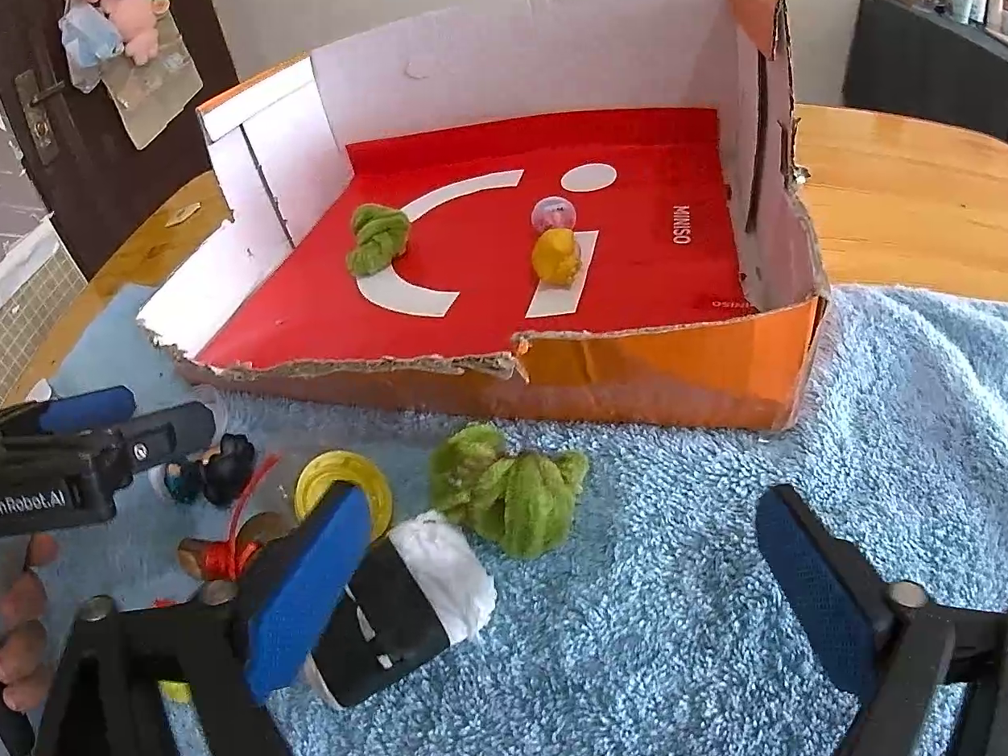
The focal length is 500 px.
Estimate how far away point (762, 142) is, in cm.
19.0
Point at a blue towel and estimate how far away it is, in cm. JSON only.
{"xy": [642, 712], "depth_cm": 9.7}
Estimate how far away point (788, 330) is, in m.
0.11
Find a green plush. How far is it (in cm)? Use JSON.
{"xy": [521, 501], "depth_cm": 11.7}
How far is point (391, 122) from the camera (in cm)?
30.4
